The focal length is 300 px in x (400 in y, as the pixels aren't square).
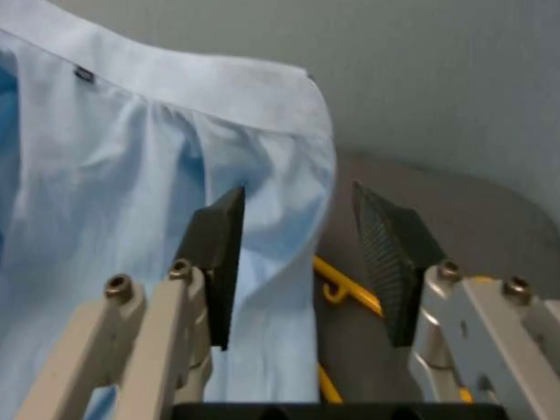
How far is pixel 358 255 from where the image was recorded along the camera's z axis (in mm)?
342

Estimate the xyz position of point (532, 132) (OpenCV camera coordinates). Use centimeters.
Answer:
(33.2, -7.7, 39.1)

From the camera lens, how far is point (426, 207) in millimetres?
388

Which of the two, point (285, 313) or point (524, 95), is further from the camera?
point (524, 95)

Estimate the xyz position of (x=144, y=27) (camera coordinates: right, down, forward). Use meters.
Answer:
(-0.232, -0.233, 0.499)

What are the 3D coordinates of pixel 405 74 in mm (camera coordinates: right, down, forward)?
(173, -140, 409)

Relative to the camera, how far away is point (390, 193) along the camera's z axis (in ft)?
1.36

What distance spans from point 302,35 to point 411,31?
0.14 meters

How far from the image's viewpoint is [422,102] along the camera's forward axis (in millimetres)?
420

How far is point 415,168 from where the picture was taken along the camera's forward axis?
46.2 cm

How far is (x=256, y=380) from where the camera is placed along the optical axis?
22.8cm

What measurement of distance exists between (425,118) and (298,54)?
0.648 ft

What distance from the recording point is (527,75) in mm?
365

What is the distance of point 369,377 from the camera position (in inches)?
10.46

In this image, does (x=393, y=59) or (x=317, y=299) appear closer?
(x=317, y=299)

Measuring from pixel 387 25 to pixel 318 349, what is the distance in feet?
1.04

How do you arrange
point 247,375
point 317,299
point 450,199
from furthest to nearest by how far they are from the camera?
1. point 450,199
2. point 317,299
3. point 247,375

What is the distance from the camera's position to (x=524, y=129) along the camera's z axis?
15.50 inches

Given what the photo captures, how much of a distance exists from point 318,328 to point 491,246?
8.52 inches

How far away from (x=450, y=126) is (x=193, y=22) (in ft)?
1.33

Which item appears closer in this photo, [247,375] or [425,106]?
[247,375]

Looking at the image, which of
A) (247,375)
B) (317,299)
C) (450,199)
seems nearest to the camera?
(247,375)

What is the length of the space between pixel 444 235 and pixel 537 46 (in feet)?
0.65
